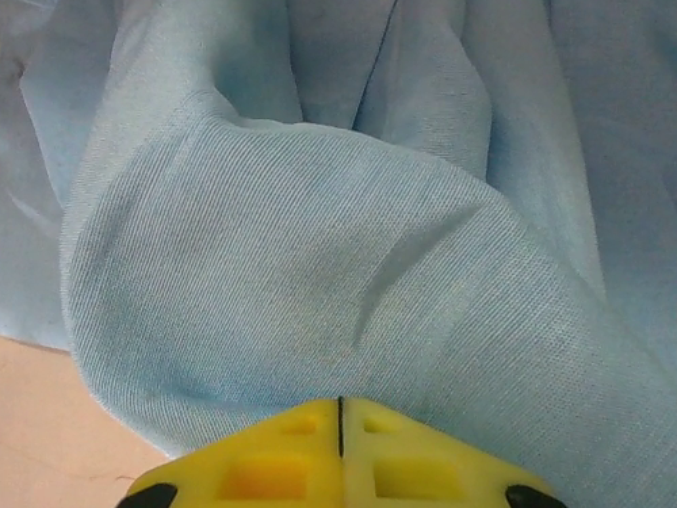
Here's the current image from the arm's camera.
What's the distance from my viewpoint to the spot at pixel <240, 361> (cm)?
Answer:
9.8 cm
Measure how much further back the spot at pixel <104, 438> is relative to the spot at pixel <497, 220>. Give it in cm.
Answer:
21.9 cm
Taking depth into account, what's the distance between the spot at pixel <79, 421> and the spot at pixel <497, 220> (cm)?
Answer:
30.7 cm
The spot at pixel <463, 281> — depth (cm)?
Answer:
9.0 cm
Give me the range from the camera to the spot at pixel <433, 87>. Give it in cm.
Answer:
15.8 cm
Along the optical axis, what's the offset from the spot at pixel <424, 113> to the spot at pixel <79, 421> (cm)?
Answer:
16.0 cm
Based on this photo, what's the distance between the spot at pixel <463, 281> and the spot at pixel <424, 113> (cm)?
Answer:
7.9 cm
